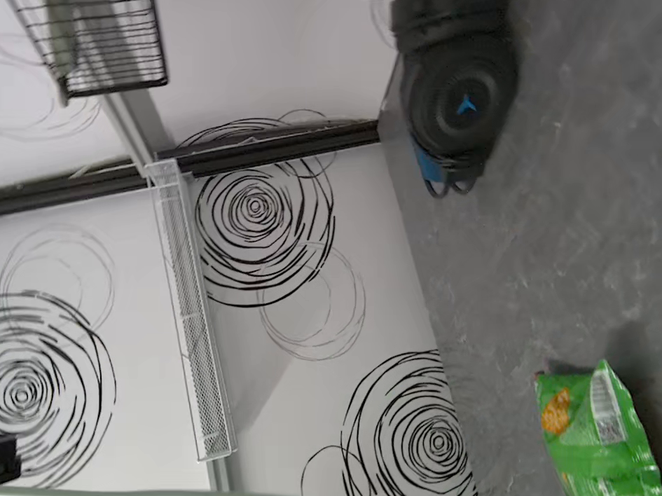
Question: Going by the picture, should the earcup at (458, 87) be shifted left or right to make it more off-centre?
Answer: right

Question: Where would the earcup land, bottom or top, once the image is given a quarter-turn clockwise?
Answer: bottom

